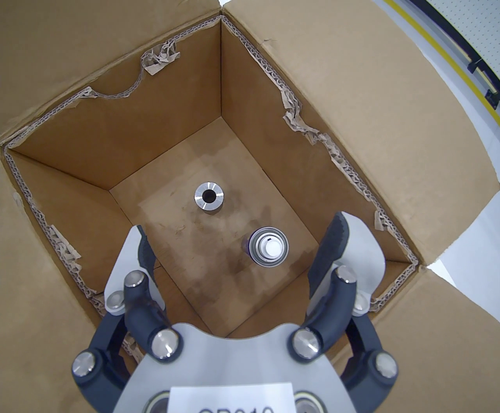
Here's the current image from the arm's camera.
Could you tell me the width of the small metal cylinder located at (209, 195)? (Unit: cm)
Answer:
~3.9 centimetres
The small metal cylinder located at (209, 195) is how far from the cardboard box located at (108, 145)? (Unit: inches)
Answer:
~5.2 inches
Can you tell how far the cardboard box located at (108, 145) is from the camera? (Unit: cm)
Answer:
~21.2 centimetres
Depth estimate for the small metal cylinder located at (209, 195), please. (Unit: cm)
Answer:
~26.3 centimetres
